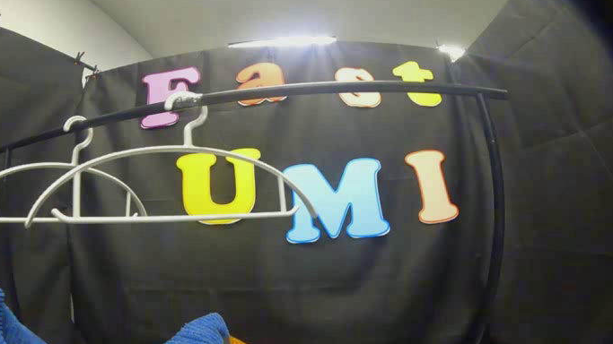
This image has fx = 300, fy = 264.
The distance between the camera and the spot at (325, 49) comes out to 1191 millimeters.
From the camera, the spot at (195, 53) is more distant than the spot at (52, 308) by 544 millimeters.
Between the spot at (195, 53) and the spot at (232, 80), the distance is 272 millimeters.
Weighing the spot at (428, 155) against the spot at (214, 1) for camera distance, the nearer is the spot at (428, 155).
